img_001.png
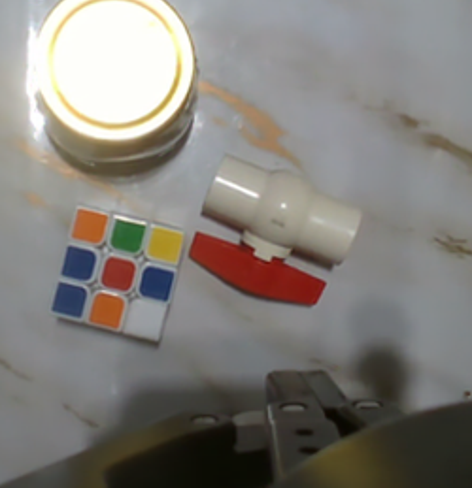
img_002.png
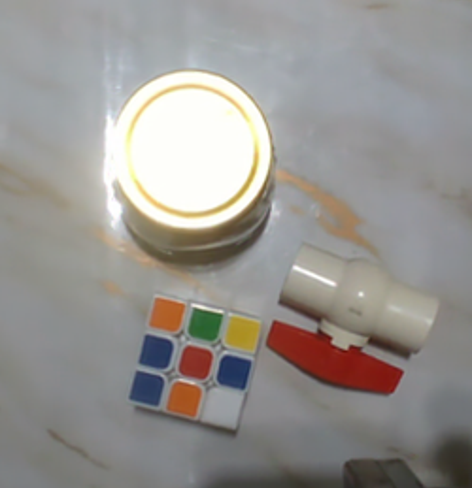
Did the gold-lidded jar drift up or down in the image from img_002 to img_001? up
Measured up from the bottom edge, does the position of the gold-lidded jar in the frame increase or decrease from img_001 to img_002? decrease
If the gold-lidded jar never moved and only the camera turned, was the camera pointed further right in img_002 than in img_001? no
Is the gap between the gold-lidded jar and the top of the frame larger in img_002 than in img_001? yes
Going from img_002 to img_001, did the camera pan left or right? right
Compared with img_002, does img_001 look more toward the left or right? right
